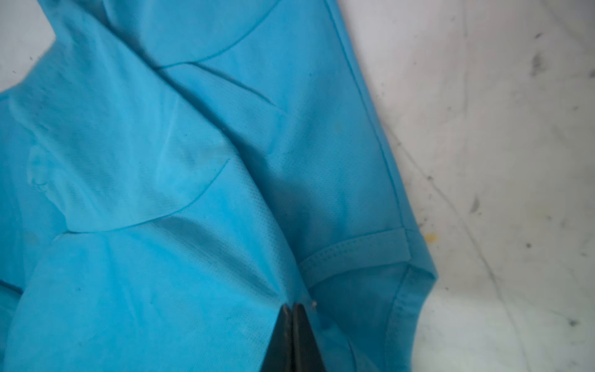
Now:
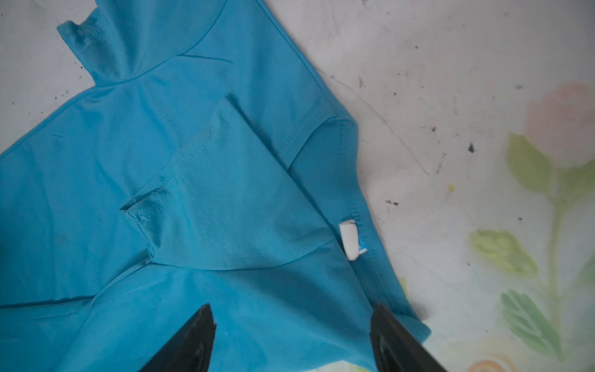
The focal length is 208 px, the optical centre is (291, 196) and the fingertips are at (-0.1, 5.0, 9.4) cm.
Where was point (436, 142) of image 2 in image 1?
[567, 342]
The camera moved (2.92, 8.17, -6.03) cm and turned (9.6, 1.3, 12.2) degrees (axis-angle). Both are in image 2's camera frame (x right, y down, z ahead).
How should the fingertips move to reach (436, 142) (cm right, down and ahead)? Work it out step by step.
Same point in image 1: (567, 342)
Lens distortion: small
With the camera's turn undone = (567, 342) rotated by (-9.6, -1.3, -12.2) degrees = (615, 324)
Shift in y = 324 - 142 = 182 px
Pixels from centre = 324 - 196 = 128 px
Depth = (focal length × move down - pixels from centre × move ahead) / shift = (208 × 8.17 - 128 × (-6.03)) / 182 = (1699.36 - (-771.84)) / 182 = 2471.2 / 182 = 13.6 cm
Right of the camera ≈ 9.5 cm
Down from the camera ≈ -3.3 cm
From the fingertips = (right, down, depth) - fingertips = (9.5, -3.3, 13.6) - (-0.1, 5.0, 9.4) = (9.6, -8.3, 4.2) cm
Between the fingers? no
